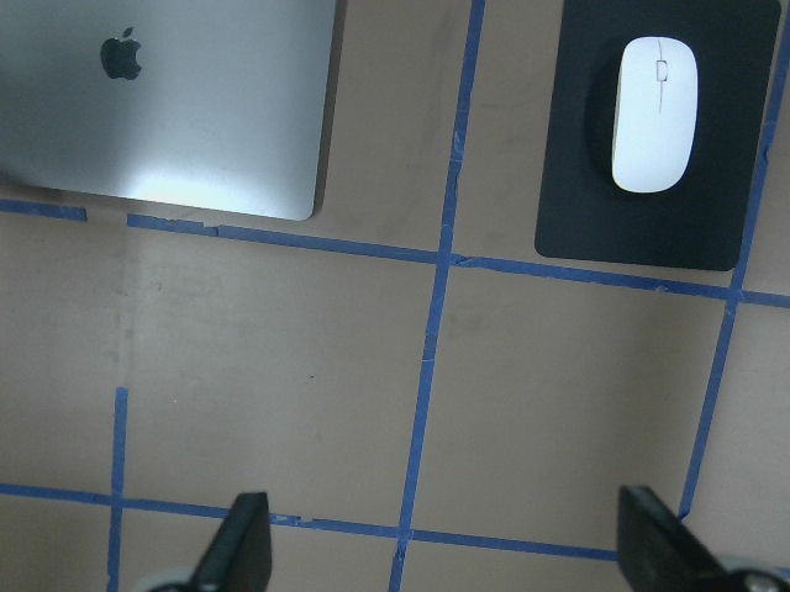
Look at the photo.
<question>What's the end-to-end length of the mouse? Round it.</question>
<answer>0.11 m.</answer>
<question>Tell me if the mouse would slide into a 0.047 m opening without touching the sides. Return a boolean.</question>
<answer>False</answer>
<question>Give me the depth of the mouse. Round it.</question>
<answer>0.42 m.</answer>
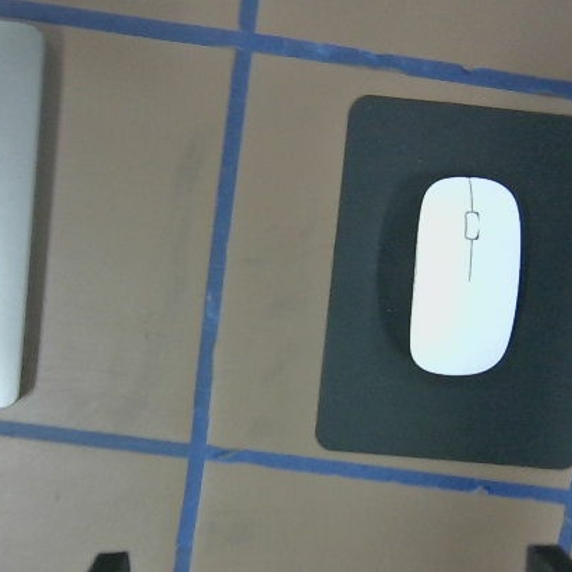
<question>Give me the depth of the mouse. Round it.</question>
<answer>0.36 m.</answer>
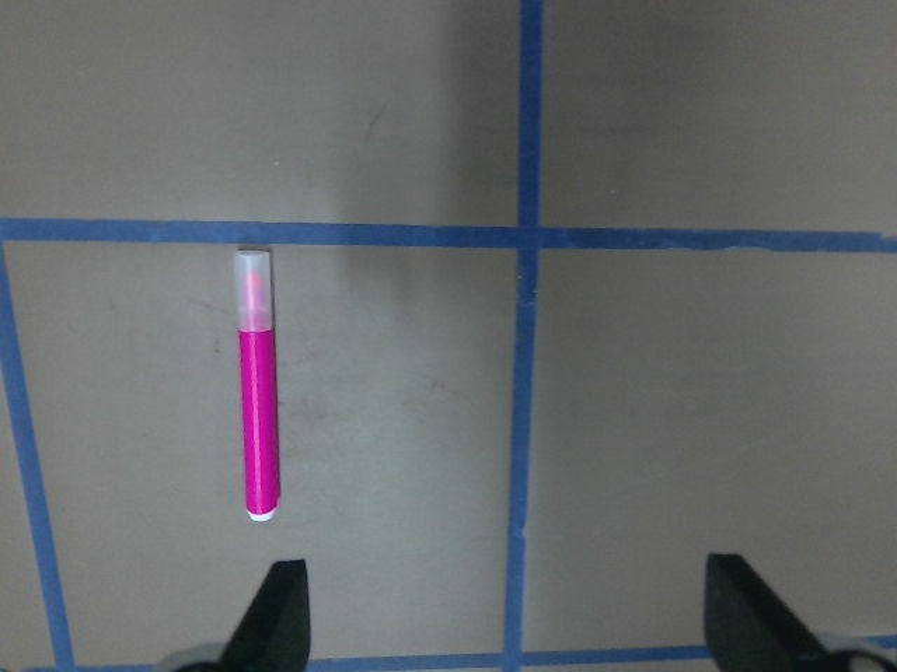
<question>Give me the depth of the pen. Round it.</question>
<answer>0.29 m.</answer>
